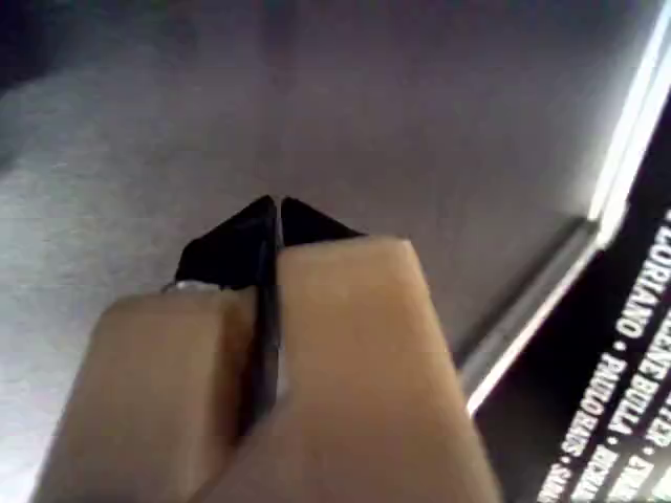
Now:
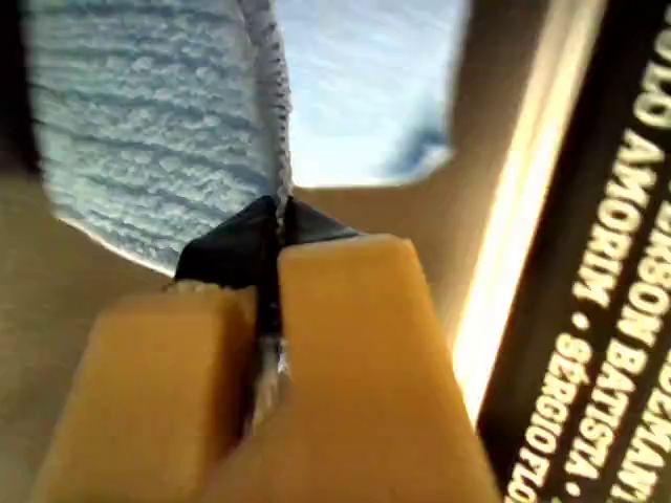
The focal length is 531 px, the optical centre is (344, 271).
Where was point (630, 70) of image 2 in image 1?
out of view
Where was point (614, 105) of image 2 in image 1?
out of view
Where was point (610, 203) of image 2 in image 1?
out of view
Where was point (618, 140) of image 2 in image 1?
out of view
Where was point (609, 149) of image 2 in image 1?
out of view
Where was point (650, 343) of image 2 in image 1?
out of view
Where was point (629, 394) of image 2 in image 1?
out of view
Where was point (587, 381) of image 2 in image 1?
out of view
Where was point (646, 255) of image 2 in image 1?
out of view
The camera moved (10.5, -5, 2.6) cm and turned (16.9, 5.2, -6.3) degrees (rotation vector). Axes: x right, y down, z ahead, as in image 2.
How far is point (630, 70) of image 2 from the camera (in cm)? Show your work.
Match in image 1: out of view, so can't triangulate
Depth ≈ 41.6 cm
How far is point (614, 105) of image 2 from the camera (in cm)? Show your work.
Match in image 1: out of view, so can't triangulate
Depth ≈ 42.9 cm
